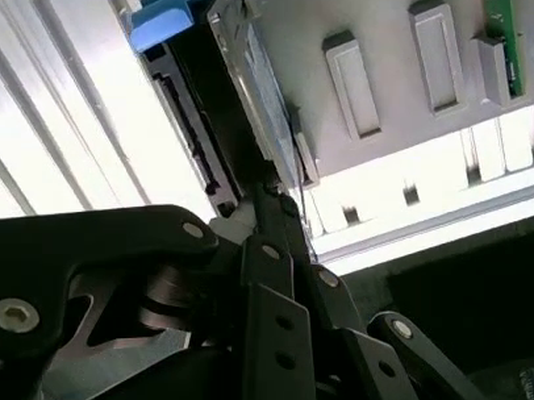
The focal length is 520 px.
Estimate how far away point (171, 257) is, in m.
0.104
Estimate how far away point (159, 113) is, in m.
0.312
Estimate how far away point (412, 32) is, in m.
0.273
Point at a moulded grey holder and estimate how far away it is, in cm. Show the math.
Location: (432, 17)
Opposite edges: (420, 59), (458, 51)
Apparent size = √((458 - 420)² + (59 - 51)²) = 39 px
Real size ≈ 2.0 cm
Depth = focal length × real size / apparent size = 520 × 2.0 / 39 = 26.7 cm
